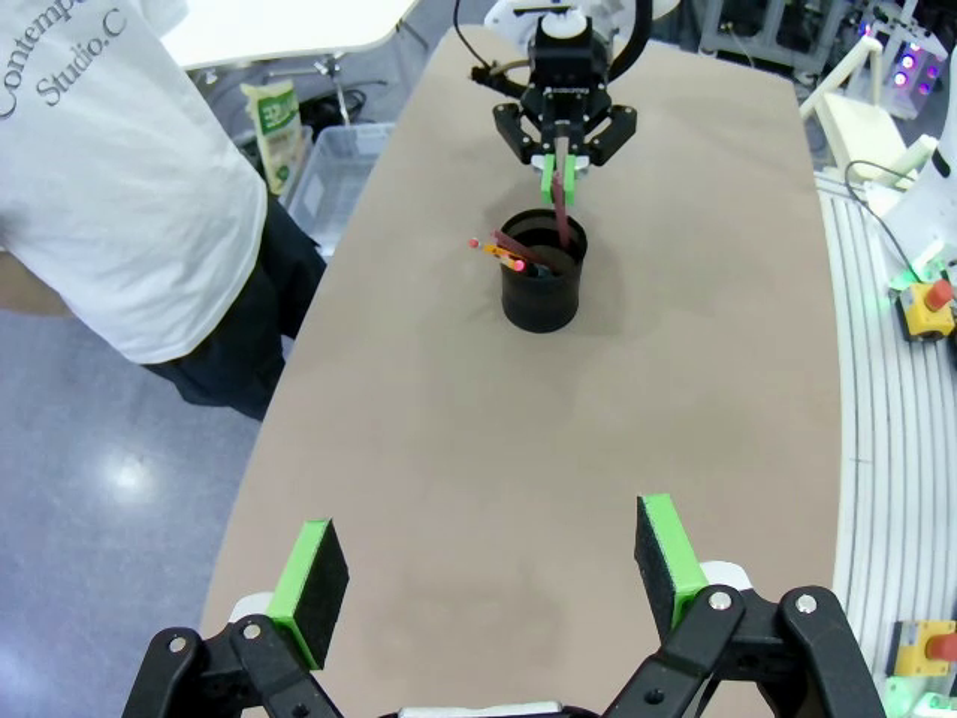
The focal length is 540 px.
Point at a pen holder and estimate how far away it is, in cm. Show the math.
Pixel: (540, 305)
Edge pixels: (541, 333), (546, 210)
Apparent size = sqrt((546 - 541)**2 + (333 - 210)**2) = 123 px
Real size ~ 12.3 cm
Depth = focal length * real size / apparent size = 540 * 12.3 / 123 = 54.0 cm
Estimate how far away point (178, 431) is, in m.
1.58
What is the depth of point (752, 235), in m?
0.59
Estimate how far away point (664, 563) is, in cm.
10.8
